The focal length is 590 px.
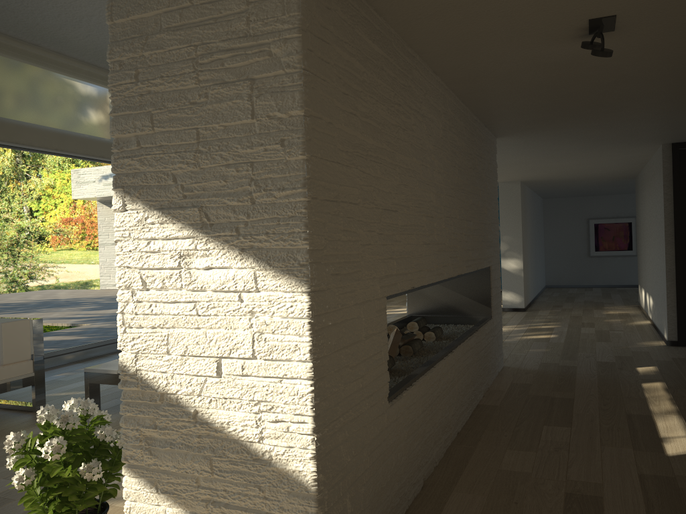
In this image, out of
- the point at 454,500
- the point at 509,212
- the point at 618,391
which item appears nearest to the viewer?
the point at 454,500

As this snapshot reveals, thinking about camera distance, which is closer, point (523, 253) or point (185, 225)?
point (185, 225)

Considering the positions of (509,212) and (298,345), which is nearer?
(298,345)

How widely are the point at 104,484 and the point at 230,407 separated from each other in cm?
80

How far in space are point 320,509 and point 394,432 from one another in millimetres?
678

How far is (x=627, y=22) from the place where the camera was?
7.97 feet

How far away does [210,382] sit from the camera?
1.77 metres

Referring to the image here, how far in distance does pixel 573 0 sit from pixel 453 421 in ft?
7.03

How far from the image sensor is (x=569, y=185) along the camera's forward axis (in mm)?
9814

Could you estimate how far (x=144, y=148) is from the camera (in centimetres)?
185

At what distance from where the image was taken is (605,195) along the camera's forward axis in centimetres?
1252

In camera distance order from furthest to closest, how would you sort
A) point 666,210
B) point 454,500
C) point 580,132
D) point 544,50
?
point 666,210 → point 580,132 → point 544,50 → point 454,500

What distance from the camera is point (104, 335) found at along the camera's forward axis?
633 centimetres

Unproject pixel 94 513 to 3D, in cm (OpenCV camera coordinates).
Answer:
(-88, 94, 211)

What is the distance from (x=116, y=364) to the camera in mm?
4137

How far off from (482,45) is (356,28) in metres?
0.87

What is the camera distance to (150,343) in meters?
1.85

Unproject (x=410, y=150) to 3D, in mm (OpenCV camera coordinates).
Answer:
(294, -430, 2593)

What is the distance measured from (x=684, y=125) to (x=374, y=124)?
3737 millimetres

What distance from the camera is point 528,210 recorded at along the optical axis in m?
9.94

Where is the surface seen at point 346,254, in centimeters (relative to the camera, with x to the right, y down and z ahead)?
(1, 2, 190)

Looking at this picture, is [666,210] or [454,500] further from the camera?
[666,210]

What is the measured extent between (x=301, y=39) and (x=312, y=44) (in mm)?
60
